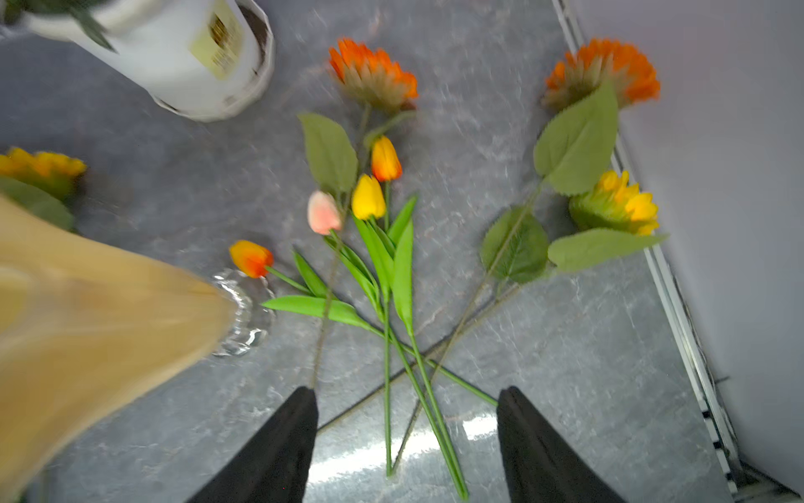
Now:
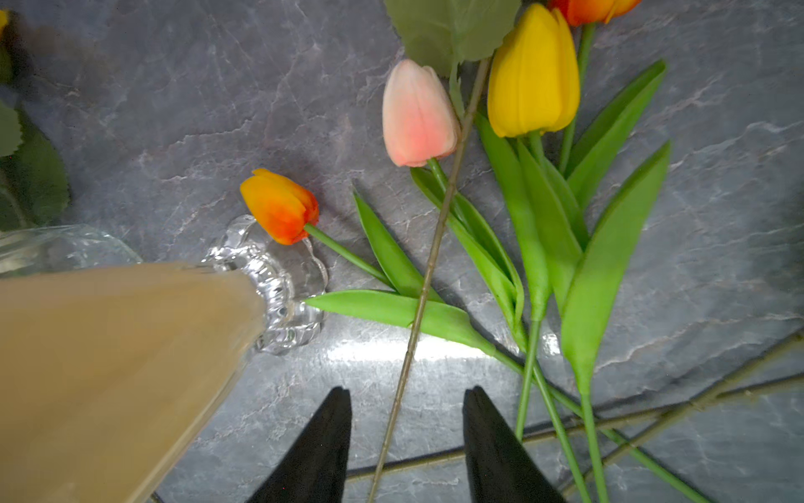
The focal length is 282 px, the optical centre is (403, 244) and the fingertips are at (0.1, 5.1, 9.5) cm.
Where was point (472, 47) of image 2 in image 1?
[345, 186]
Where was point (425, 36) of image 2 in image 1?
[326, 182]
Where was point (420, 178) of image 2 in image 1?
[327, 240]
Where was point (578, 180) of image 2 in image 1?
[392, 236]
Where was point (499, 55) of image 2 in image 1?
[353, 190]
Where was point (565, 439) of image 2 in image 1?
[412, 376]
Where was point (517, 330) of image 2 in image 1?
[379, 310]
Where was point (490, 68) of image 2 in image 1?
[351, 194]
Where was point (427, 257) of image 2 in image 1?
[332, 281]
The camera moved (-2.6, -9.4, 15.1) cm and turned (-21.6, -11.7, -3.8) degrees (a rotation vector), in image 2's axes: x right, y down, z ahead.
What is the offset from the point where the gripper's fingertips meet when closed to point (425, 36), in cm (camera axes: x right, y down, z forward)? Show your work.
In image 1: (326, 182)
Lens distortion: small
Corrected for the turn = (326, 182) rotated by (21.6, 11.7, 3.8) degrees = (387, 54)
Disparity in x = 387 - 425 = -38 px
Pixels from centre = 387 - 403 = -16 px
Depth = (focal length · move right - pixels from centre · move ahead) / disparity = (282 · (-2.6) - (-16) · 15.1) / (-38) = (-733.2 - (-241.6)) / (-38) = -491.6 / (-38) = 12.9 cm
Right of the camera ≈ 1.0 cm
Down from the camera ≈ -8.9 cm
From the fingertips = (right, down, depth) - fingertips = (1.0, -8.9, 12.9) - (0.1, 5.1, 9.5) = (0.9, -14.0, 3.4) cm
If I closed now, would that point be between the fingertips? no
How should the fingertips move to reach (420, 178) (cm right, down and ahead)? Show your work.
In image 1: (327, 240)
Lens distortion: small, but non-square pixels can throw off triangulation
Depth ≈ 14.8 cm
Right of the camera ≈ 0.9 cm
Down from the camera ≈ -3.2 cm
From the fingertips = (right, down, depth) - fingertips = (0.9, -3.2, 14.8) - (0.1, 5.1, 9.5) = (0.8, -8.3, 5.3) cm
If I closed now, would that point be between the fingertips? no
